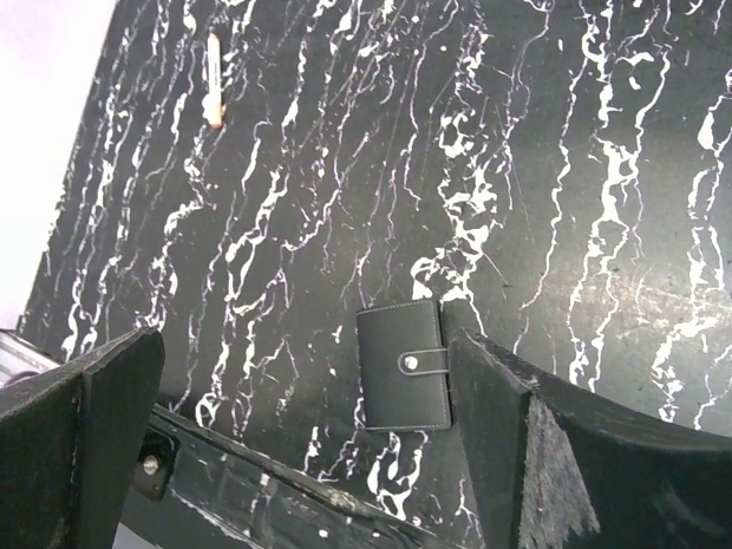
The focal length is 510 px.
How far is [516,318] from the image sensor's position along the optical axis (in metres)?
0.409

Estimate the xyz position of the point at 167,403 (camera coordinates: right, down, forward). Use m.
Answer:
(-0.220, 0.142, 0.547)

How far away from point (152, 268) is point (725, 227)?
1.806ft

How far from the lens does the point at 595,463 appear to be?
7.2 cm

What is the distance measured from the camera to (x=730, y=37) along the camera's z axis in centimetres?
38.3

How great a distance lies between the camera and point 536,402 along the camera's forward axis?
9.1 cm

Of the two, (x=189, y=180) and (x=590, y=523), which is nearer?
(x=590, y=523)

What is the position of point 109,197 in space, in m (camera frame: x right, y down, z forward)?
(-0.342, -0.102, 0.657)

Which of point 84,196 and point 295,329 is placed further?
point 84,196

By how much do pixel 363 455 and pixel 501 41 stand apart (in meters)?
0.381

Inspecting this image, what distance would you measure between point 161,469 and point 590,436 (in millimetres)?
553

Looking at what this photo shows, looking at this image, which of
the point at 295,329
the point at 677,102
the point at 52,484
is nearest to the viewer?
the point at 52,484

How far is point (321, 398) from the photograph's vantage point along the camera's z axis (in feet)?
1.536

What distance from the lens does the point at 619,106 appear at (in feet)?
1.334

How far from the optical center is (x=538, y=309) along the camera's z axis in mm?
403

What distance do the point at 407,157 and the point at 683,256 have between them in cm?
23.1

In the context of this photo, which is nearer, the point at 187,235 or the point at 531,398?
the point at 531,398

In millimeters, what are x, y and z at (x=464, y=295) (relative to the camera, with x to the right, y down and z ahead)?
(80, 18, 430)

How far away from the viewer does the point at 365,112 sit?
0.506 m

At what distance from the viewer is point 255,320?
516 millimetres

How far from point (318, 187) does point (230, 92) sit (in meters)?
0.186

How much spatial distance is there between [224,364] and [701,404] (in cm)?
40.6

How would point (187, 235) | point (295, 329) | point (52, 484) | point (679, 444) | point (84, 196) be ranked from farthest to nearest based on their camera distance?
point (84, 196)
point (187, 235)
point (295, 329)
point (52, 484)
point (679, 444)
